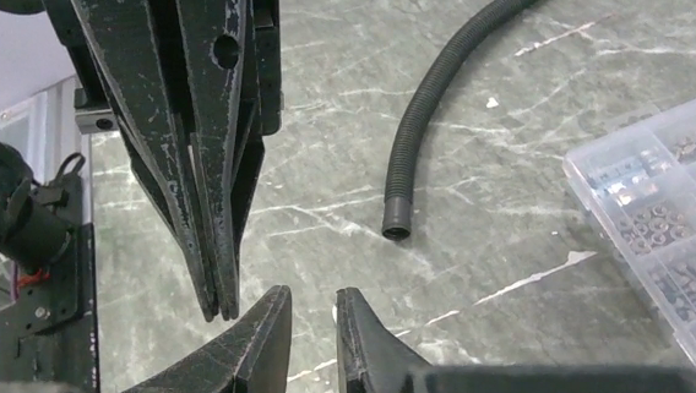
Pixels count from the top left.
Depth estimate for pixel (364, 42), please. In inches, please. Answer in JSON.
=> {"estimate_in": 24.5}
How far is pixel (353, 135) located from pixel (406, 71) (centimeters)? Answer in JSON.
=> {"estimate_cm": 9.6}
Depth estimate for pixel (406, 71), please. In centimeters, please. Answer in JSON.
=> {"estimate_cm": 57.7}
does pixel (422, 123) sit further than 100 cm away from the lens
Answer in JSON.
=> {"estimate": false}
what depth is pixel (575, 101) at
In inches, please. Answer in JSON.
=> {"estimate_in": 19.6}
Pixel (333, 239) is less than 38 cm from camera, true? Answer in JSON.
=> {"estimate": false}
